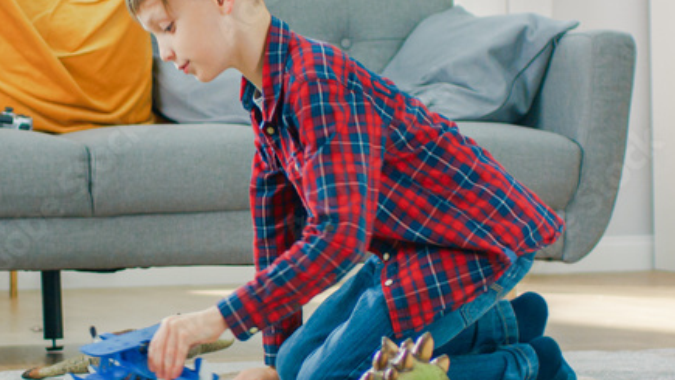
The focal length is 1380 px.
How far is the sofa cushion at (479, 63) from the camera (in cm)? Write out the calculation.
Edge pixels: (382, 74), (577, 23)
Physical size ≈ 38.0 cm
Size in pixels = √((577 − 382)² + (74 − 23)²) = 202 px
Depth = focal length × physical size / size in pixels = 1380 × 38.0 / 202 = 259.6 cm
